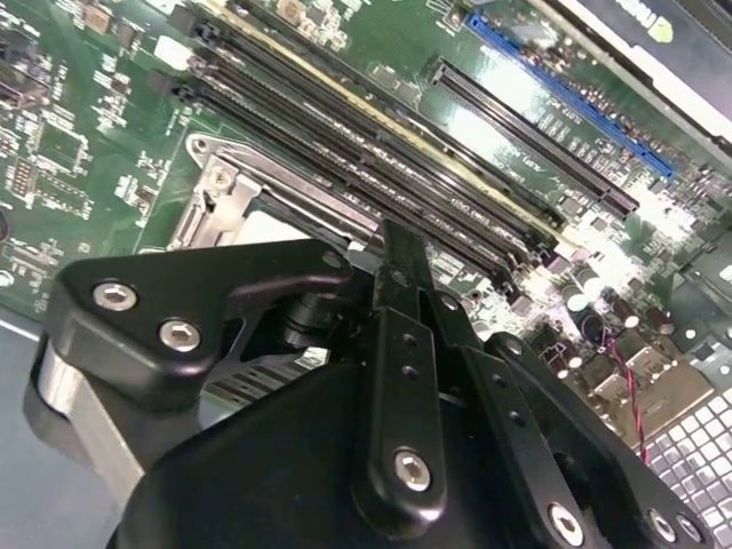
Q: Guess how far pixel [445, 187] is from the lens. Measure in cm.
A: 17.2 cm
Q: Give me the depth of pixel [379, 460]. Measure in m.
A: 0.064 m
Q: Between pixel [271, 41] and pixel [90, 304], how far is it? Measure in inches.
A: 4.5 in
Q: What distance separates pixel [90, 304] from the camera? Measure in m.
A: 0.069 m
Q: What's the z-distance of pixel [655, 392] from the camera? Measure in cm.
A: 19.3 cm
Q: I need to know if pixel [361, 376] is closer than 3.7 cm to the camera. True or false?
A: false
